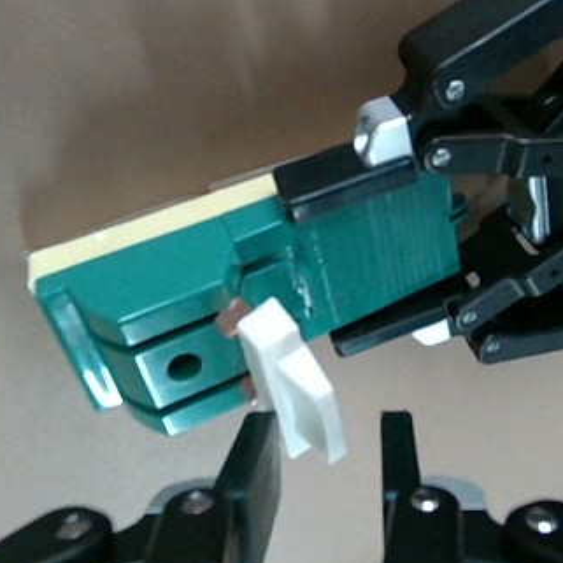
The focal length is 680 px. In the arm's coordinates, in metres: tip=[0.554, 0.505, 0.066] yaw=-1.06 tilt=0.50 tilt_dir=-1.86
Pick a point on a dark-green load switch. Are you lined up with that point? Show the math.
Dark-green load switch: pixel (272, 279)
Where the gripper would land: (257, 292)
Error right in the picture ≈ -0.001 m
Error up in the picture ≈ 0.025 m
Picture right, in the arm's axes = (cos(yaw), sin(yaw)) = (cos(-1.06), sin(-1.06)) = (0.489, -0.872)
Picture up, in the arm's axes = (-sin(yaw), cos(yaw)) = (0.872, 0.489)
Move = error right × picture right + error up × picture up = -0.001 × (0.489, -0.872) + 0.025 × (0.872, 0.489) = (0.021, 0.013) m
Goal = tip + move = (0.554, 0.505) + (0.021, 0.013) = (0.575, 0.518) m
Length of the move = √(0.021² + 0.013²) = 0.025 m
Lined up (within 0.02 m)? 0.025 ≥ 0.02, so no
